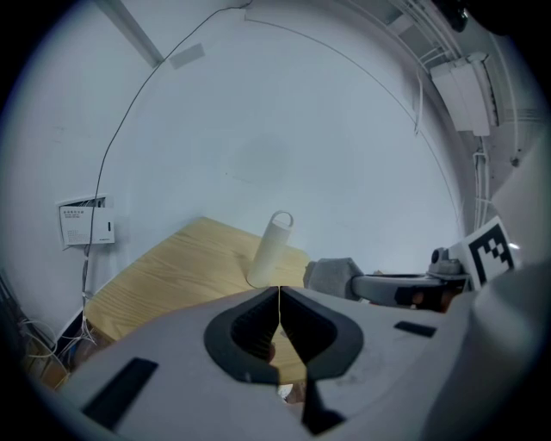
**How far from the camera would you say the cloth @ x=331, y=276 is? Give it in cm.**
16.6 cm

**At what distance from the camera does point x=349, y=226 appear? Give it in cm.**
77.2 cm

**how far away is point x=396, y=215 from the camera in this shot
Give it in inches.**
32.6 in

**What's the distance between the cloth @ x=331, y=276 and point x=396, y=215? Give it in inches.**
44.1 in

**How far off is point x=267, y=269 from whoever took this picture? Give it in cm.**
30.9 cm

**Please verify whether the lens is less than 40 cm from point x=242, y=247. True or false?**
false

